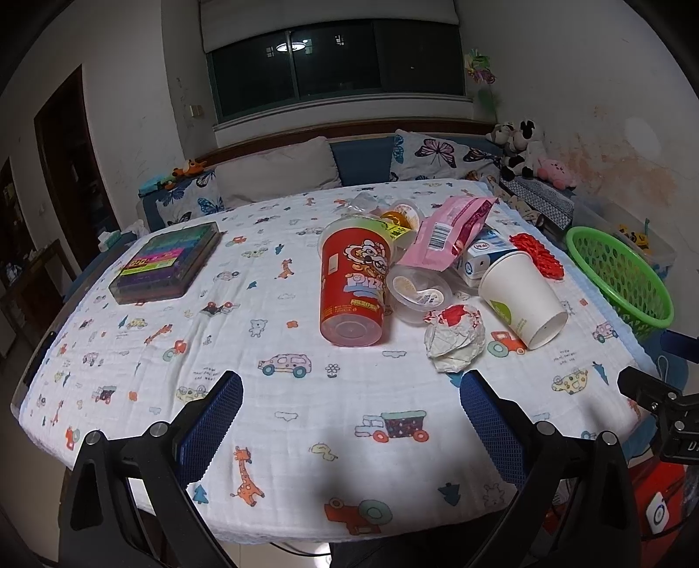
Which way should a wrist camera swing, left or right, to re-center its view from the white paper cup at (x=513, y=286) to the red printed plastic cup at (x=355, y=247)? Left
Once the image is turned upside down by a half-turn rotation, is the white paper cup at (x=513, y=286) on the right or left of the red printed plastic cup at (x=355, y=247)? Left
